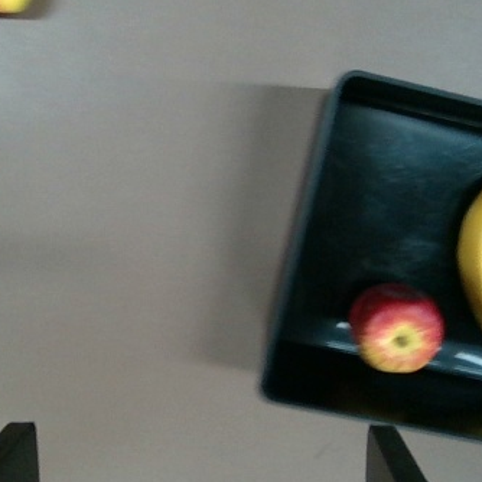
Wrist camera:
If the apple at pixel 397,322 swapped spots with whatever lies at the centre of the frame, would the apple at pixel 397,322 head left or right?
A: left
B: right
A: left

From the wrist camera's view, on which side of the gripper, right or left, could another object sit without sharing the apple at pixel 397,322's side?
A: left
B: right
A: left

